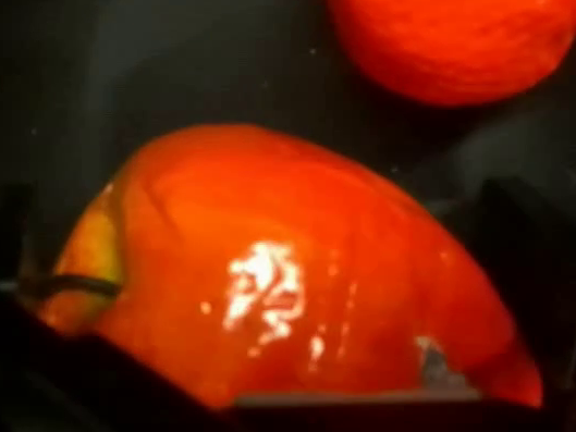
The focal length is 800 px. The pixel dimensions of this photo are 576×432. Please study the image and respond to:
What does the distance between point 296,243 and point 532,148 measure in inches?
2.78

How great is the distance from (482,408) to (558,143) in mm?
90

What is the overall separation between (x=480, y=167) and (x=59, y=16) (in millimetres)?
92

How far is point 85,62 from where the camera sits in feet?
0.527

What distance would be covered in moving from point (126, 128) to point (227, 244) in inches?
2.14

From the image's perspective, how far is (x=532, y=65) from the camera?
137 mm

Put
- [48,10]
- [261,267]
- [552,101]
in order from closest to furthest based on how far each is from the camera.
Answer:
[261,267]
[48,10]
[552,101]

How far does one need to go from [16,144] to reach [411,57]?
80mm

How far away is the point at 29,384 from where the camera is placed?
0.283 ft

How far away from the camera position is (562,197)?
0.586 feet

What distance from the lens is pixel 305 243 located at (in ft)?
0.416

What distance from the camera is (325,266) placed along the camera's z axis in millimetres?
127

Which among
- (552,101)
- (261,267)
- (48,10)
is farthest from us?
(552,101)

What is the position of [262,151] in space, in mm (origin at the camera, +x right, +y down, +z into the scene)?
(-5, -11, 139)

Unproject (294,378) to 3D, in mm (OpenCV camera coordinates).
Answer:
(1, 24, 122)

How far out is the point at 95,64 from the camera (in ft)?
0.531

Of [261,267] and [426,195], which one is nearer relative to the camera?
[261,267]

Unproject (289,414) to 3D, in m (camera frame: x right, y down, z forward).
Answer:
(0.000, 0.023, 0.095)

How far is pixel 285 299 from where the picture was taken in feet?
0.408

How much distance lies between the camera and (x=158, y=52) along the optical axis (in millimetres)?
164

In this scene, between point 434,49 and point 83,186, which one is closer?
point 434,49

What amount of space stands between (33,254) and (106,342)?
0.045 meters

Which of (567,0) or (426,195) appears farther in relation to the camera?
(426,195)
